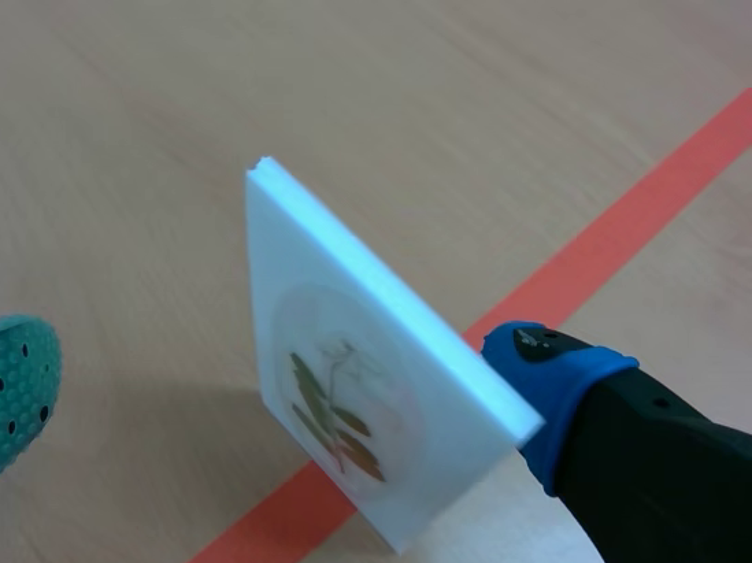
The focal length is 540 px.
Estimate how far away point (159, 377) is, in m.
0.173
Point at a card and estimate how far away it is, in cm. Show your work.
Pixel: (355, 397)
Endpoints: (250, 265), (471, 486)
Size in pixels = sqrt((471 - 250)^2 + (486 - 265)^2) = 313 px
Real size: about 5.5 cm
Distance = focal length * real size / size in pixels = 540 * 5.5 / 313 = 9.5 cm
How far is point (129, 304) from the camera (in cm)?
18.5
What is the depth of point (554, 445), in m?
0.095
